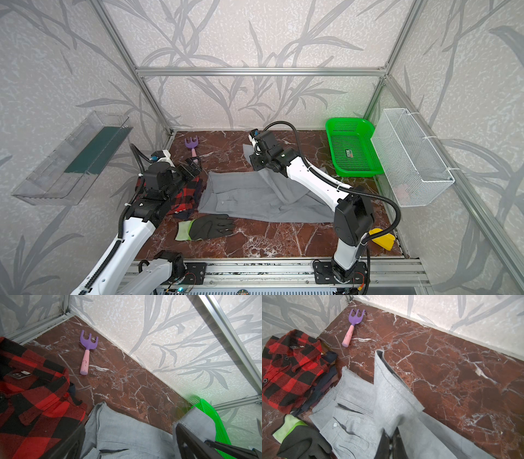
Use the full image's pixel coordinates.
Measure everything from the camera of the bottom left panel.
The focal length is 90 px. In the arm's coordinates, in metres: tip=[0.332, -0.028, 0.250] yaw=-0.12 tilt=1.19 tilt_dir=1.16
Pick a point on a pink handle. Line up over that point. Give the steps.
Pink handle: at (87, 352)
Where the gripper would land: (79, 442)
Error right in the picture ~ -0.059 m (as if seen from straight overhead; perspective puts the point's pixel right of the landing spot)
Error up in the picture ~ 0.280 m
Picture right, in the arm's axes = (cos(yaw), sin(yaw)) = (cos(-0.12), sin(-0.12)) = (0.993, -0.120)
Picture up, in the arm's axes = (-sin(yaw), cos(yaw)) = (0.120, 0.993)
Move = error right * picture right + error up * picture up = -0.059 * (0.993, -0.120) + 0.280 * (0.120, 0.993) = (-0.025, 0.285) m
New position = tip + move = (0.332, -0.028) + (-0.025, 0.285) = (0.307, 0.257) m
Length of the move = sqrt((-0.025)**2 + 0.285**2) = 0.286 m
Lined up before the move (within 0.02 m)? 0.286 >= 0.02, so no
